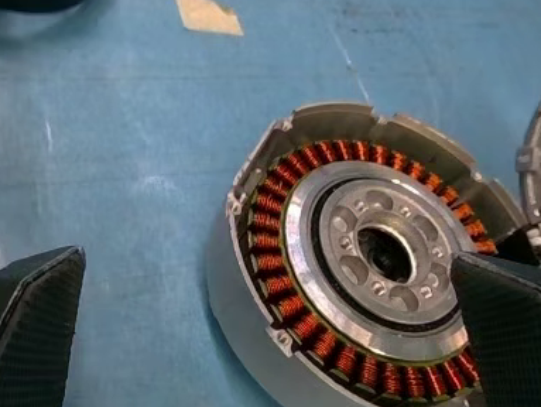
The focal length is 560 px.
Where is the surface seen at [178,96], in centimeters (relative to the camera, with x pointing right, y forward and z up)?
(-3.2, 19.2, 3.7)

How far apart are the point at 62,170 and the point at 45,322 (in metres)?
0.089

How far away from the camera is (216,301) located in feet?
0.460

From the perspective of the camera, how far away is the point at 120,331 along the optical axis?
0.458 feet

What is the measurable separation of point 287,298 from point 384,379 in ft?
0.092

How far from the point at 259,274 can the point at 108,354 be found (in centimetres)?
4.3

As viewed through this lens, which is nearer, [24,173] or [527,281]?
[527,281]

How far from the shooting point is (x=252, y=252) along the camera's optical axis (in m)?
0.136

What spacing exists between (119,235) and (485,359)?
3.90 inches

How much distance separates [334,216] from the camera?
5.85 inches

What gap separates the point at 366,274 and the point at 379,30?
0.157 m

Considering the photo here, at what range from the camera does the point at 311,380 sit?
0.398 ft

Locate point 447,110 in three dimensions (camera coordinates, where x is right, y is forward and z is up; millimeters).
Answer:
(74, 247, 39)

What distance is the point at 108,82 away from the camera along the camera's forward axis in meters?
0.183

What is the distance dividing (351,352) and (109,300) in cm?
6.3

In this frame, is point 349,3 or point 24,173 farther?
point 349,3

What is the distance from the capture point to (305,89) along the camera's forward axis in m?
0.220

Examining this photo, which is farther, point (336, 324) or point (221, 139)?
point (221, 139)

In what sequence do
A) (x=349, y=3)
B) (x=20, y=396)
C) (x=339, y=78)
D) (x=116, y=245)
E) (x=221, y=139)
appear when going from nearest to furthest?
(x=20, y=396)
(x=116, y=245)
(x=221, y=139)
(x=339, y=78)
(x=349, y=3)

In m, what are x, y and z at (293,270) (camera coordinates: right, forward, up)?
(0.005, 0.136, -0.016)

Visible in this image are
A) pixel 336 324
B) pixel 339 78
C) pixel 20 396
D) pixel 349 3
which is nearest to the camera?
pixel 20 396

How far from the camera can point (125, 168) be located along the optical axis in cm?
16.7

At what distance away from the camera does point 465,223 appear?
6.62 inches
